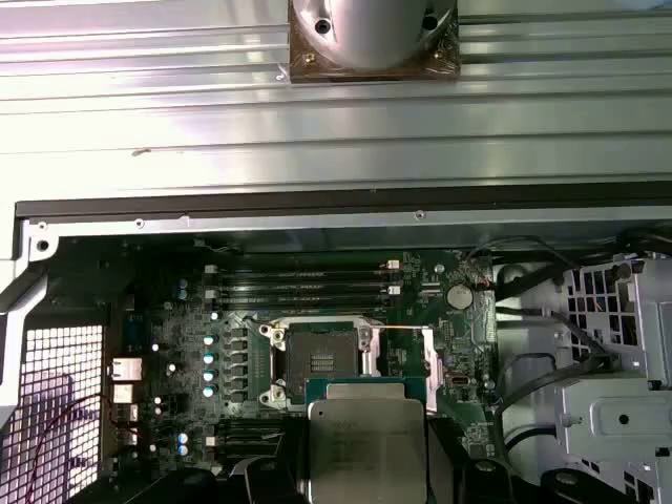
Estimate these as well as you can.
| lens-to-surface at [75, 470] distance | 27.6 cm |
| farther target (the surface at [339, 477], the surface at [234, 203]) | the surface at [234, 203] |
| the cpu at [362, 446] observed depth | 15.2 cm |
| the surface at [45, 155] distance to camera | 39.1 cm |
| depth of the surface at [626, 77] | 38.2 cm |
